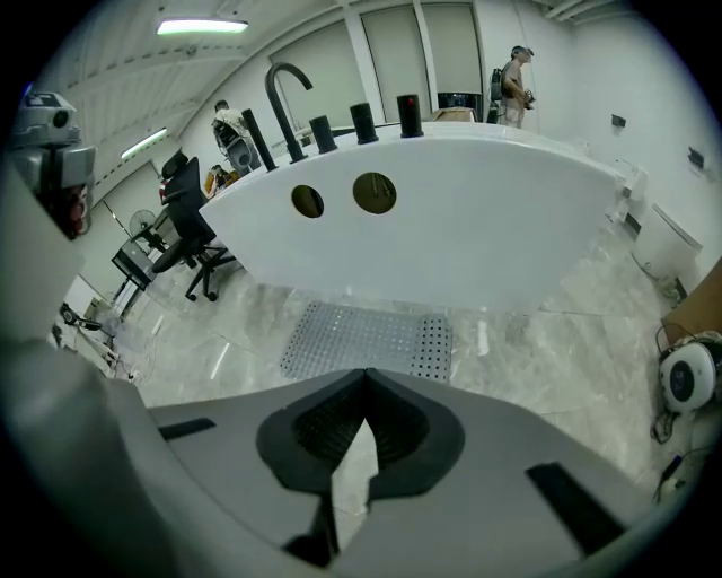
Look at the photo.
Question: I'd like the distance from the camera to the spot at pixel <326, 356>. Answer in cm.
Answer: About 62.6 cm.

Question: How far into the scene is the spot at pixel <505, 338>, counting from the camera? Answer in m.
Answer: About 0.505 m.

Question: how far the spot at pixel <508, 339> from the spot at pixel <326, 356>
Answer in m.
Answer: About 0.685 m.

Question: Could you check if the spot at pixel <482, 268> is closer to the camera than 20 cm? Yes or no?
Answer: No.

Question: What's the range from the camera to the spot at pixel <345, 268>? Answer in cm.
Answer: About 63.3 cm.

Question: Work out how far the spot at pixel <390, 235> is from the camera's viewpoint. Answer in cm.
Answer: About 45.6 cm.

